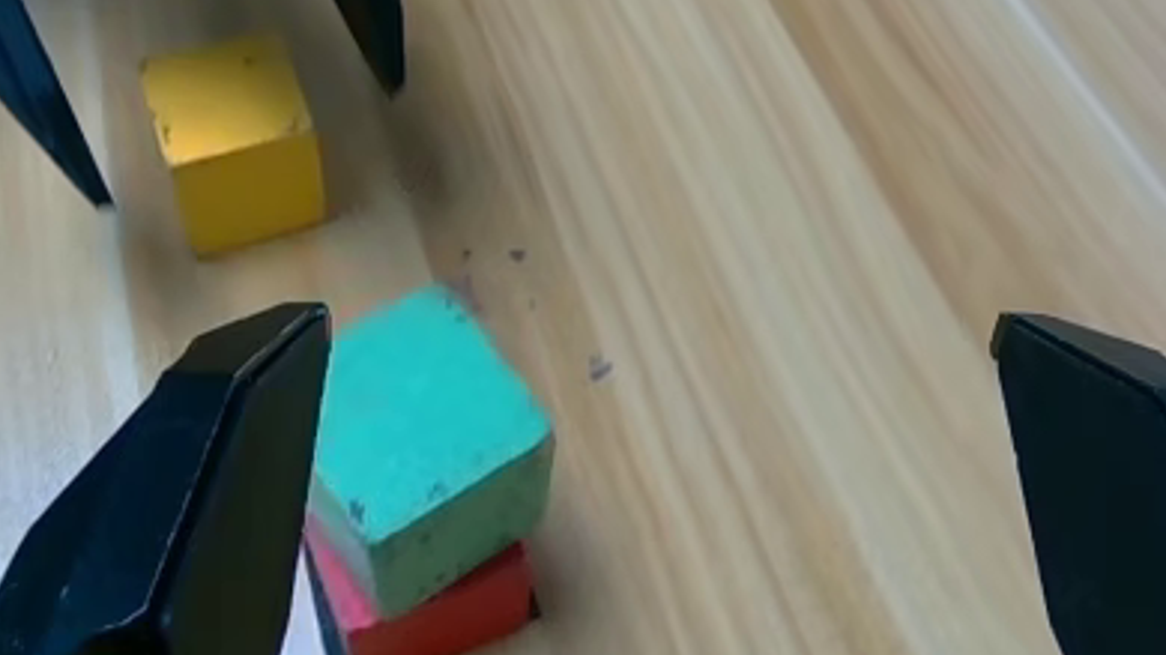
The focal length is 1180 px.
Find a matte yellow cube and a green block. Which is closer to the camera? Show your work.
Matte yellow cube: at (231, 115), depth ≈ 31.3 cm
Green block: at (437, 441), depth ≈ 22.2 cm
Compare the depths: 22.2 < 31.3
Closer: green block
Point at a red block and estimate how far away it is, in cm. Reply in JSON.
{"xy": [491, 605], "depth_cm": 25.2}
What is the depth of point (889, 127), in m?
0.367
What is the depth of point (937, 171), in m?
0.357
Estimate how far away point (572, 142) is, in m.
0.359
